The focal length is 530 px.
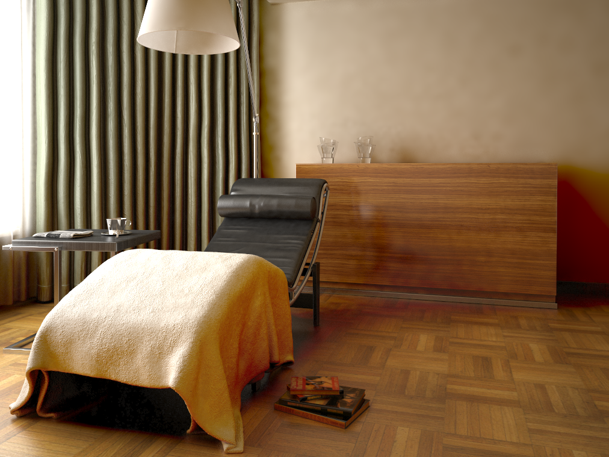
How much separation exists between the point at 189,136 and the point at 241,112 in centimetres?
43

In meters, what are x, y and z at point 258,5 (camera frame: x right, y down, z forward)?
(-0.35, -1.69, 3.89)

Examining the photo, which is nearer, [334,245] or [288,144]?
[334,245]

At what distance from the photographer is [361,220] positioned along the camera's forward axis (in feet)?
11.8

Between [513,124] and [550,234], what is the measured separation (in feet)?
2.82

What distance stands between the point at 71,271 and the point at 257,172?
1.37m

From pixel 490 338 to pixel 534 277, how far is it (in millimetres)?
804

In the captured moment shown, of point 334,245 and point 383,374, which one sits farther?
point 334,245

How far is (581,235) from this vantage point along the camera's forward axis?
363 centimetres

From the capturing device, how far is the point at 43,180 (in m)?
3.32

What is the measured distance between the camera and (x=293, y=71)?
4076 mm

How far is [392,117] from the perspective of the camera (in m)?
3.90

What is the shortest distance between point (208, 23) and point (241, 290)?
1101 millimetres

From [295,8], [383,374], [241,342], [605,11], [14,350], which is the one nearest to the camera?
[241,342]

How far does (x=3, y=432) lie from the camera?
5.79 ft

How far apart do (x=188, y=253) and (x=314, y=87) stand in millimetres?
2312

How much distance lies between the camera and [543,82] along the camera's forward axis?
3590 millimetres

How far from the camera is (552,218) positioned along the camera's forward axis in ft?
10.7

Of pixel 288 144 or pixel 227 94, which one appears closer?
pixel 227 94

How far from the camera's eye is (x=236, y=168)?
12.8 ft

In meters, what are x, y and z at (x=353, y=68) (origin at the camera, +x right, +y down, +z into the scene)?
(0.37, -1.21, 3.94)

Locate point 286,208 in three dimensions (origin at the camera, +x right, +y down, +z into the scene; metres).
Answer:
(-0.10, -0.11, 2.93)

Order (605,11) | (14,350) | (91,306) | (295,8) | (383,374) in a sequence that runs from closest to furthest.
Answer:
(91,306) → (383,374) → (14,350) → (605,11) → (295,8)
